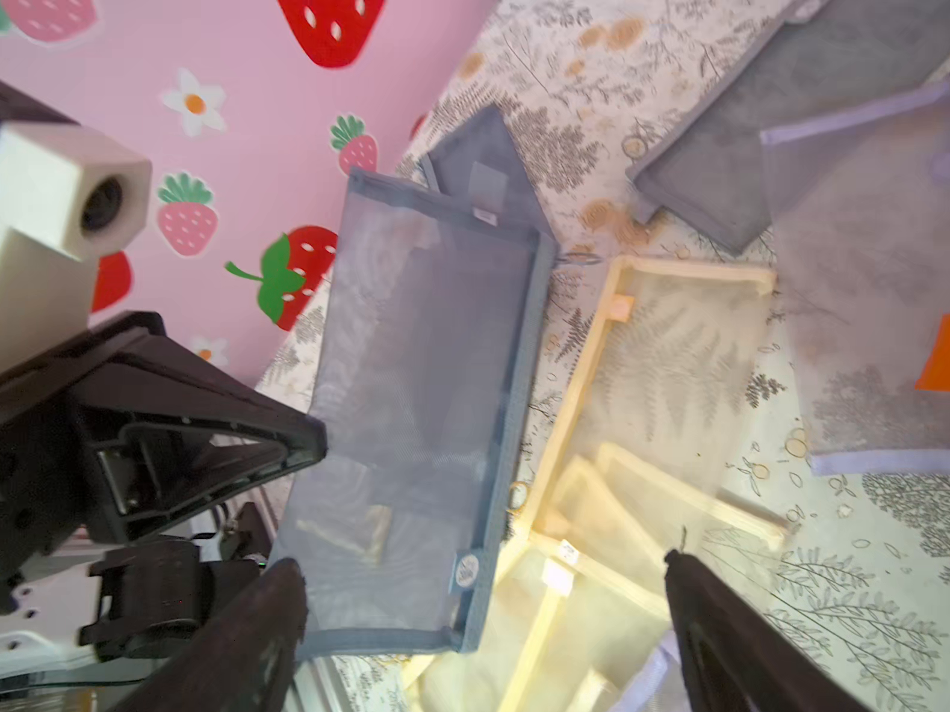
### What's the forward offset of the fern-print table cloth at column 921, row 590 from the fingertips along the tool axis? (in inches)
2.9 in

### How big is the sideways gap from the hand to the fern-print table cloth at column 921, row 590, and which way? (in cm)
Right by 22.1 cm

